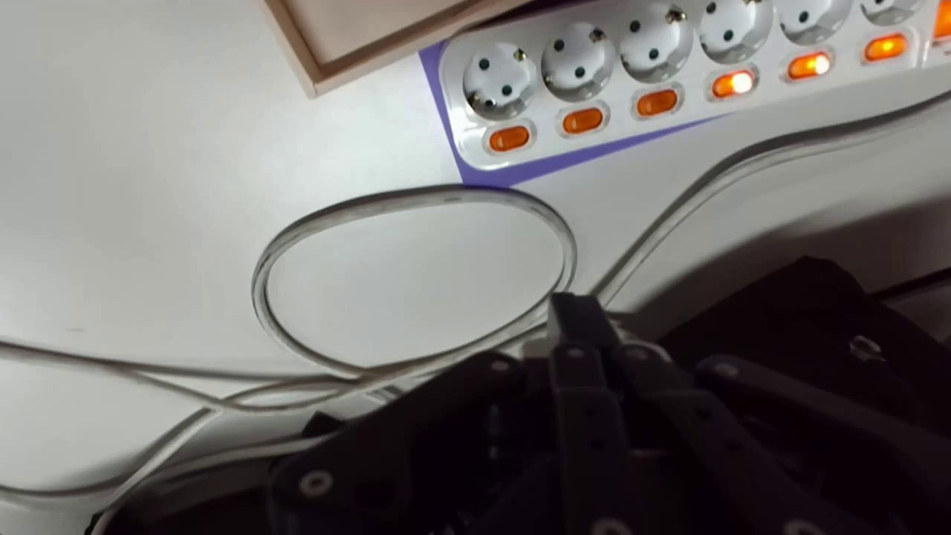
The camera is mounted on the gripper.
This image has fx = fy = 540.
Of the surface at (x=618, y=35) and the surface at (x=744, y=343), the surface at (x=618, y=35) is lower.
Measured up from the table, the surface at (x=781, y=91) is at 4 centimeters.
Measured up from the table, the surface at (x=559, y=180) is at 0 centimeters.
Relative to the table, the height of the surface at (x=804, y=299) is 4 centimeters.
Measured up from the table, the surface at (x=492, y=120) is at 4 centimeters.
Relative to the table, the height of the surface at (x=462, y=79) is 4 centimeters.
